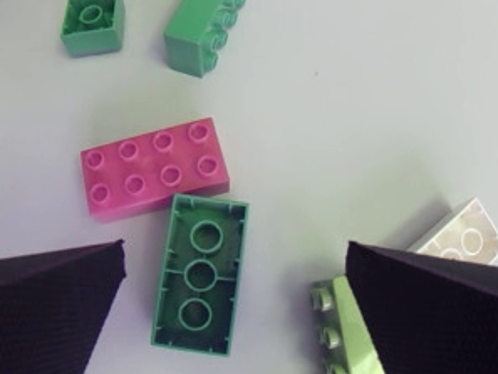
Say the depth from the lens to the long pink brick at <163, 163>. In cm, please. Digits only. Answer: 16.3
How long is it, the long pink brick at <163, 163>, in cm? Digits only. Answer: 6.1
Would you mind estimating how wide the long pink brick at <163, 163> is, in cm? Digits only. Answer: 3.4
